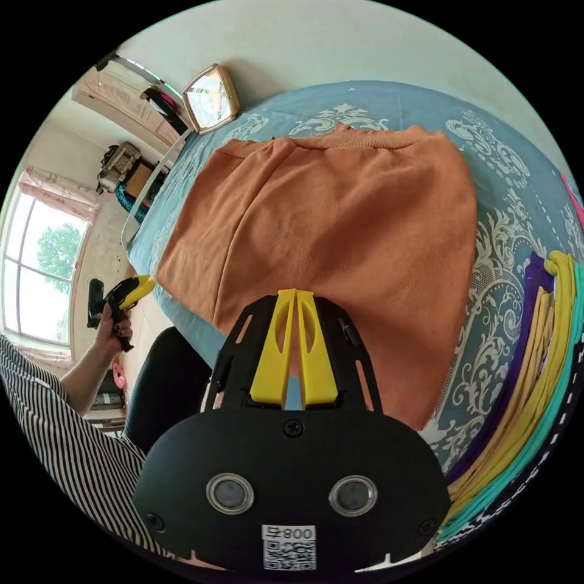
Question: camera to the spot at pixel [214, 335] distance pls
Roughly is fine.
Answer: Around 0.30 m.

Question: Give me the depth of the spot at pixel [157, 198]. Roughly is fine.
Answer: Around 0.74 m.

Question: Which is closer: the spot at pixel [151, 271], the spot at pixel [166, 386]?
Answer: The spot at pixel [166, 386].

Question: Depth estimate for the spot at pixel [155, 326], please. Roughly is fine.
Answer: Around 1.59 m.

Question: the spot at pixel [353, 442] further from lens than the spot at pixel [279, 143]
Answer: No.

